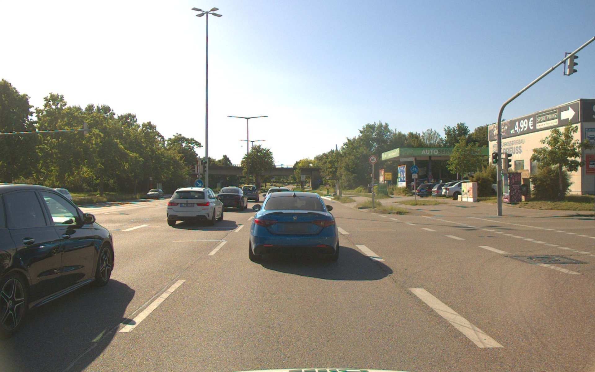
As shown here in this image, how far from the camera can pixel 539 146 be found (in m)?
38.5

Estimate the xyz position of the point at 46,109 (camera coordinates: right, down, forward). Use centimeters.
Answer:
(-3086, -846, 6032)

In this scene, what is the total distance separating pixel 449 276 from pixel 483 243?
19.3ft

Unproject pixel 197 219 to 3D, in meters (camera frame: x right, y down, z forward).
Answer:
(-3.92, 1.29, 18.61)

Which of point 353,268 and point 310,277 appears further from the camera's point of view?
point 353,268

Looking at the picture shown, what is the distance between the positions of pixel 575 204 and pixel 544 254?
66.9ft

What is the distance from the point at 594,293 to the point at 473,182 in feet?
104

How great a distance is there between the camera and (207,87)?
127 ft

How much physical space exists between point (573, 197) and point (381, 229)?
1947 centimetres

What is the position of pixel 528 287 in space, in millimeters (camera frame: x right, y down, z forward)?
(3550, 1564, 7851)

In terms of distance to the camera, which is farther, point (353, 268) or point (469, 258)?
point (469, 258)

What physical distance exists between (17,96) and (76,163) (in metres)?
13.5

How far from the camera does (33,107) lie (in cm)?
4989

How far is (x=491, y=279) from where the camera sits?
8.50 meters

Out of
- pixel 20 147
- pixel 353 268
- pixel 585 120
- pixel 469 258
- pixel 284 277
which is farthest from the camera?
pixel 20 147

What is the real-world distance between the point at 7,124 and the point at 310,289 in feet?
158

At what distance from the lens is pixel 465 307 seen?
651 cm

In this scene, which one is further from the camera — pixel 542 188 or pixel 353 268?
pixel 542 188

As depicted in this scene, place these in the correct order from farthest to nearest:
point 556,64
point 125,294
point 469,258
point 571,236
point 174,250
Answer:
point 556,64
point 571,236
point 174,250
point 469,258
point 125,294

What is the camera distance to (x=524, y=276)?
8923 mm

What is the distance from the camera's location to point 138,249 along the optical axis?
40.0ft

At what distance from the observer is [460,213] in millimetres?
28457

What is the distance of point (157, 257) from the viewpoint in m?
10.8
